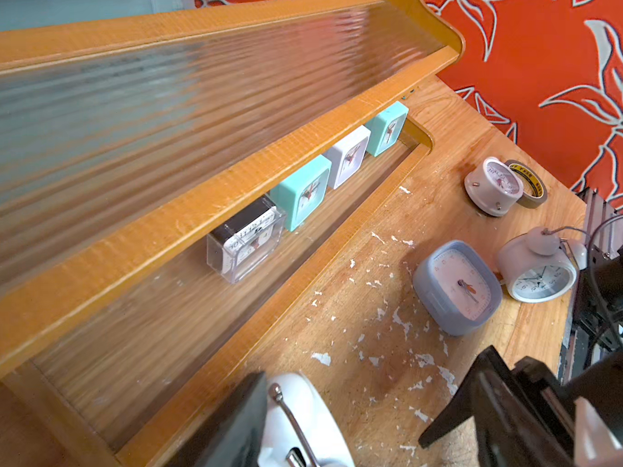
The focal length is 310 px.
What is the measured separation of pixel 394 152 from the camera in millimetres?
470

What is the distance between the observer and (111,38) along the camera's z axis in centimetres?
20.4

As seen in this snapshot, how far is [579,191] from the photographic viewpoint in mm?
641

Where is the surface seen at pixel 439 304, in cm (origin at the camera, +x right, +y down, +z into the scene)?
(14.0, 7.2, 32.0)

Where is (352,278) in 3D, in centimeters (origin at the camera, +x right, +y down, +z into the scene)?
(4.8, 4.6, 34.2)

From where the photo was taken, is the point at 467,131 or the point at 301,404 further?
the point at 467,131

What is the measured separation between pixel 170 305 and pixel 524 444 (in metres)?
0.276

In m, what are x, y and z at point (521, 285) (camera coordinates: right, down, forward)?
(0.269, 0.064, 0.357)

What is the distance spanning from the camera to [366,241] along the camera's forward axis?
37.2 centimetres

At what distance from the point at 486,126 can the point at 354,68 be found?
19.44 inches

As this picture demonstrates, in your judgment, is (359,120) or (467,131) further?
(467,131)

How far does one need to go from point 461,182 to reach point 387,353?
1.034 feet

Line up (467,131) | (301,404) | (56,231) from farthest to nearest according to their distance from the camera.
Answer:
(467,131) → (301,404) → (56,231)

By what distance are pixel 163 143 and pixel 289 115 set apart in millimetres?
80

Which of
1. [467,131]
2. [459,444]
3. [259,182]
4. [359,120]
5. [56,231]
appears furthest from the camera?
[467,131]

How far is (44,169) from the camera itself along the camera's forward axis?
0.155 meters

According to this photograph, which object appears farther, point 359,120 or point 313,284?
point 313,284

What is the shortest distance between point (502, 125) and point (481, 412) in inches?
32.28

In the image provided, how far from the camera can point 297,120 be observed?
0.217m

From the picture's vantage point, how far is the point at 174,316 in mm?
283

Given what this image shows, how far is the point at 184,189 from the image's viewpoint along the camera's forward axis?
0.165 m

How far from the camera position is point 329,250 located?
1.071 feet

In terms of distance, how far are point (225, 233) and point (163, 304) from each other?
0.287 ft
